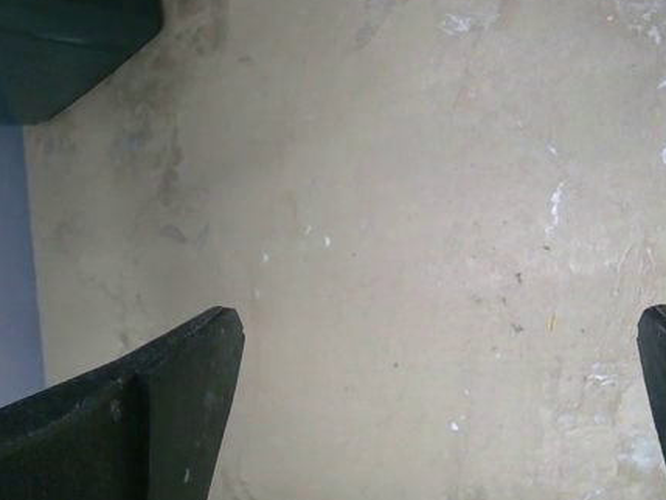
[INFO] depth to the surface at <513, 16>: 39.1 cm
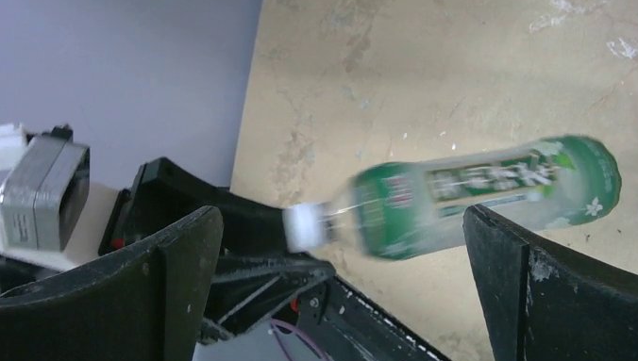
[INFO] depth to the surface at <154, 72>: 72.1 cm
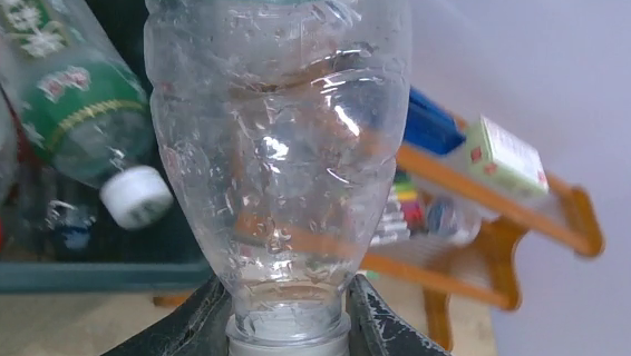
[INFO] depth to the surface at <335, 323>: 11.3 cm
